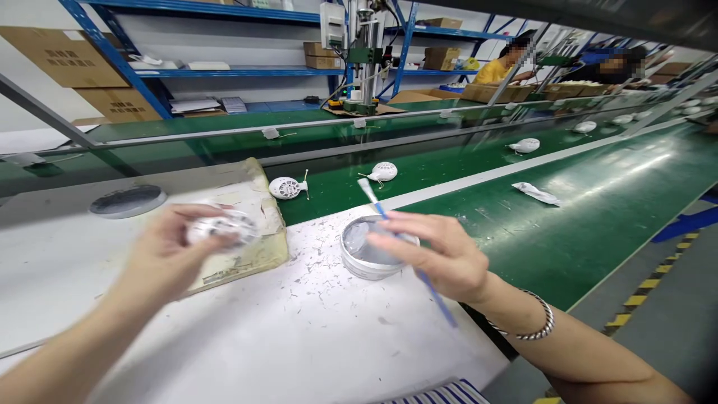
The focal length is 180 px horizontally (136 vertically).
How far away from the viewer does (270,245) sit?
27.5 cm

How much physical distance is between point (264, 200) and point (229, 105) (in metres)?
2.241

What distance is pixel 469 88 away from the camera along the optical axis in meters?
1.242

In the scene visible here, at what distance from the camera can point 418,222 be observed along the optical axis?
14.0 cm

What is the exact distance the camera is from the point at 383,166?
442 mm

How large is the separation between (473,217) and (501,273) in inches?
5.66

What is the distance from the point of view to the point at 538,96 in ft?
4.281

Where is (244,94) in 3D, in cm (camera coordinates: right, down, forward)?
(-121.0, -157.9, 194.0)

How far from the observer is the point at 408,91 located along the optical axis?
1.769 meters

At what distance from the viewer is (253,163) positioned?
468mm

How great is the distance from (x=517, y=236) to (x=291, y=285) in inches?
16.99

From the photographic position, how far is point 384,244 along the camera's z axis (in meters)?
0.128

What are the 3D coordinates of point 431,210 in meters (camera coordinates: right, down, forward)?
(0.171, 0.026, 0.384)

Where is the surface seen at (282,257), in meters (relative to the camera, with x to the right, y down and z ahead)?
(-0.109, 0.112, 0.268)

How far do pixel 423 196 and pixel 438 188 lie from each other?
6.0 centimetres

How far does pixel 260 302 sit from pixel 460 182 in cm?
53.5

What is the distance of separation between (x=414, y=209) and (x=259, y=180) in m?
0.352

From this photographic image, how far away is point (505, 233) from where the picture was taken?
0.351 meters
